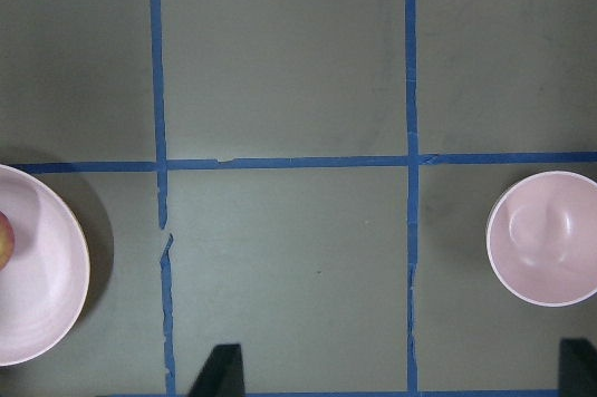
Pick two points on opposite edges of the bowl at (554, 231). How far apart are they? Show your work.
Actual span ≈ 12.5 cm
Edge pixels: (555, 171), (555, 306)
Span in the image = 306 - 171 = 135 px
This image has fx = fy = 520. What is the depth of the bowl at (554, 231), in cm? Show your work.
Distance = focal length * actual span / span in the image = 520 * 12.5 / 135 = 48.1 cm
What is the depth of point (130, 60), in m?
0.494
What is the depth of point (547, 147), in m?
0.498
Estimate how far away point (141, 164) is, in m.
0.501
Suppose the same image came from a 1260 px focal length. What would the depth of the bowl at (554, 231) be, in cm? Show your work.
Distance = focal length * actual span / span in the image = 1260 * 12.5 / 135 = 116.7 cm
